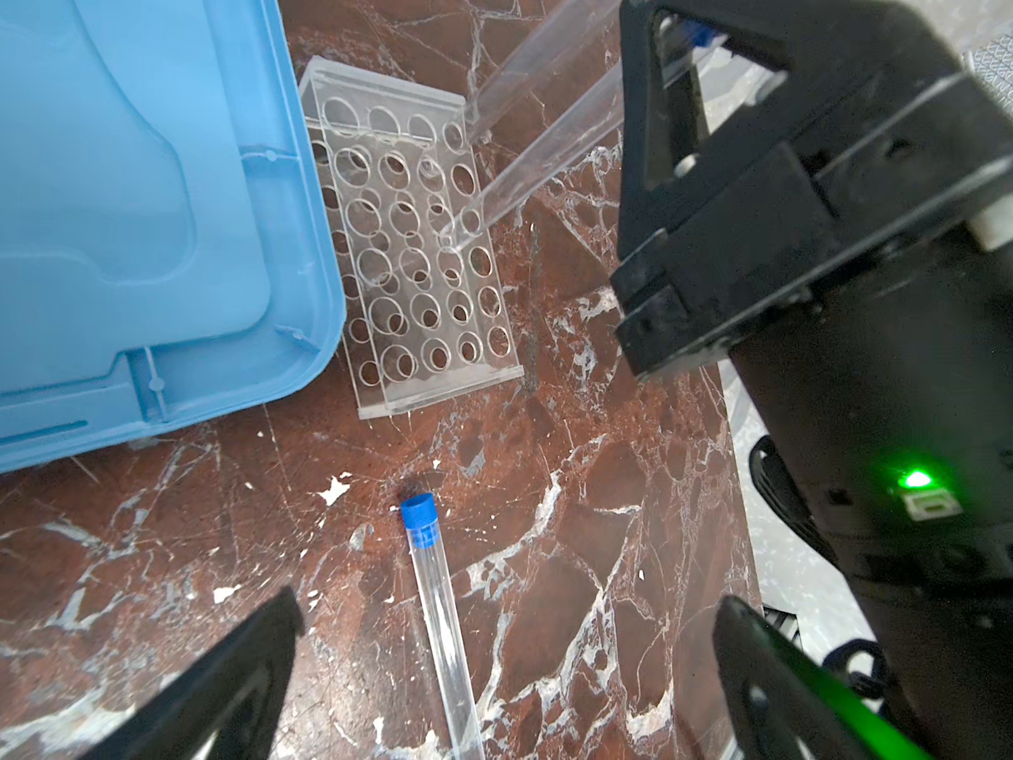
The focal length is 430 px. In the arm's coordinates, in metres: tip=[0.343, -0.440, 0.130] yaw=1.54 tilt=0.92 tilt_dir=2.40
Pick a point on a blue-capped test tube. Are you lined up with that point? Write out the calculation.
Blue-capped test tube: at (419, 510)
Where the gripper would land if lowered vertically: (318, 549)
Gap right in the image ≈ 0.039 m
Gap up in the image ≈ 0.013 m
Image right, in the arm's axes = (cos(yaw), sin(yaw)) = (cos(1.54), sin(1.54)) = (0.031, 1.000)
Image up, in the arm's axes = (-sin(yaw), cos(yaw)) = (-1.000, 0.031)
Move = gap right × image right + gap up × image up = 0.039 × (0.031, 1.000) + 0.013 × (-1.000, 0.031) = (-0.012, 0.039) m
Target = tip + move = (0.343, -0.440) + (-0.012, 0.039) = (0.331, -0.401) m
Distance to move = √((-0.012)² + 0.039²) = 0.041 m
Lined up (within 0.02 m)? 0.041 ≥ 0.02, so no
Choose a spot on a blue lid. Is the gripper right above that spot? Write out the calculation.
Blue lid: at (119, 283)
Where the gripper would land if lowered vertically: (318, 549)
Gap right in the image ≈ -0.074 m
Gap up in the image ≈ 0.089 m
Image right, in the arm's axes = (cos(yaw), sin(yaw)) = (cos(1.54), sin(1.54)) = (0.031, 1.000)
Image up, in the arm's axes = (-sin(yaw), cos(yaw)) = (-1.000, 0.031)
Move = gap right × image right + gap up × image up = -0.074 × (0.031, 1.000) + 0.089 × (-1.000, 0.031) = (-0.091, -0.071) m
Target = tip + move = (0.343, -0.440) + (-0.091, -0.071) = (0.252, -0.511) m
Distance to move = √((-0.091)² + (-0.071)²) = 0.115 m
Lined up (within 0.02 m)? 0.115 ≥ 0.02, so no
